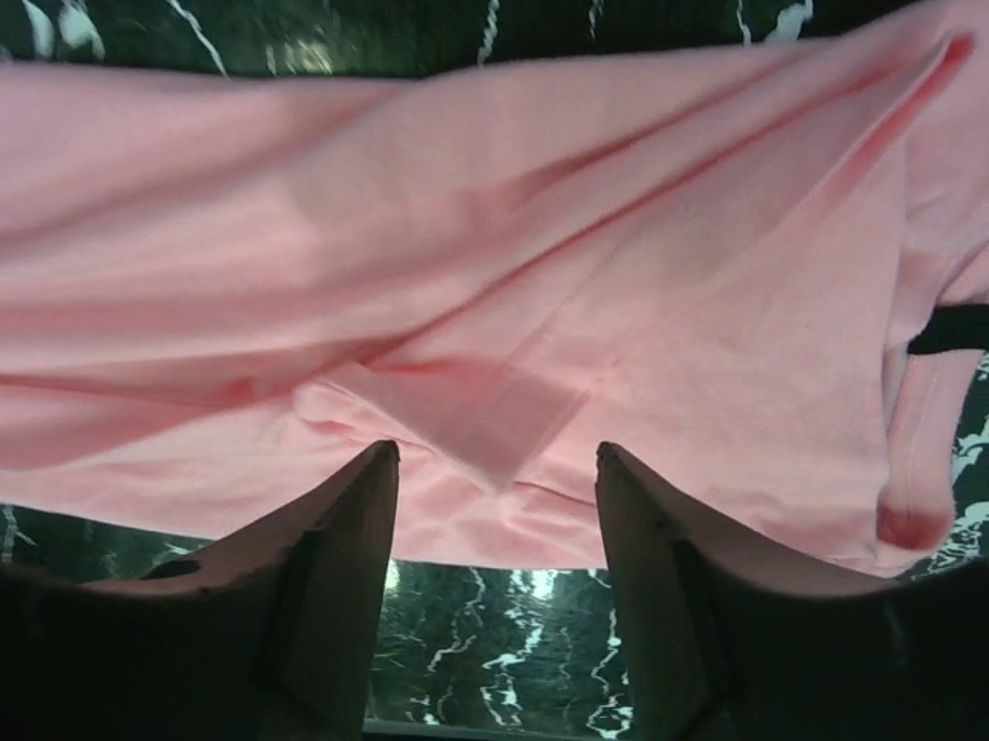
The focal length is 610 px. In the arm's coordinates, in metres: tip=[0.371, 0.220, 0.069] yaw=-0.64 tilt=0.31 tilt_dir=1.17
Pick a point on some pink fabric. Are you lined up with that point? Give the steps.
Pink fabric: at (682, 258)
Spot straight below the gripper: (506, 359)
Gap right in the image: about 0.046 m
Gap up in the image: about 0.039 m
Image right, in the arm's axes = (cos(yaw), sin(yaw)) = (cos(-0.64), sin(-0.64)) = (0.802, -0.597)
Image up, in the arm's axes = (-sin(yaw), cos(yaw)) = (0.597, 0.802)
Move = gap right * image right + gap up * image up = 0.046 * (0.802, -0.597) + 0.039 * (0.597, 0.802) = (0.060, 0.004) m
Goal = tip + move = (0.371, 0.220) + (0.060, 0.004) = (0.431, 0.224) m
Distance to move = sqrt(0.060^2 + 0.004^2) = 0.060 m
Lined up (within 0.02 m)? 0.060 >= 0.02, so no
